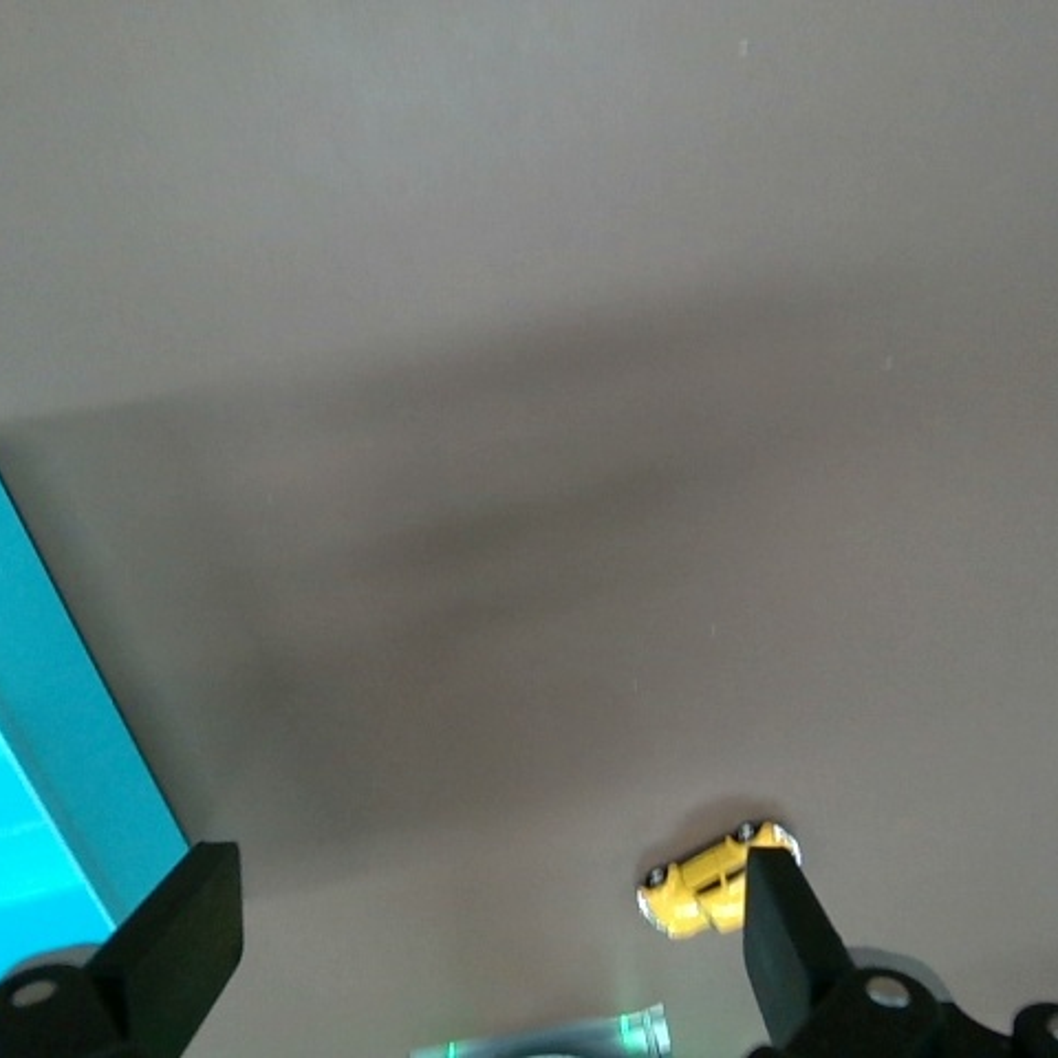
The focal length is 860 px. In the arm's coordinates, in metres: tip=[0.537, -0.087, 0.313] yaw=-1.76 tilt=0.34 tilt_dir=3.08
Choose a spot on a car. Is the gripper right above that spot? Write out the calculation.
Car: at (704, 880)
Going straight down, the gripper lands at: (501, 410)
Offset right in the image ≈ 0.119 m
Offset up in the image ≈ -0.313 m
Image right, in the arm's axes = (cos(yaw), sin(yaw)) = (cos(-1.76), sin(-1.76)) = (-0.188, -0.982)
Image up, in the arm's axes = (-sin(yaw), cos(yaw)) = (0.982, -0.188)
Move = offset right * image right + offset up * image up = 0.119 * (-0.188, -0.982) + (-0.313) * (0.982, -0.188) = (-0.330, -0.058) m
New position = tip + move = (0.537, -0.087) + (-0.330, -0.058) = (0.207, -0.145) m
Length of the move = sqrt((-0.330)^2 + (-0.058)^2) = 0.335 m
Lined up (within 0.02 m)? 0.335 >= 0.02, so no
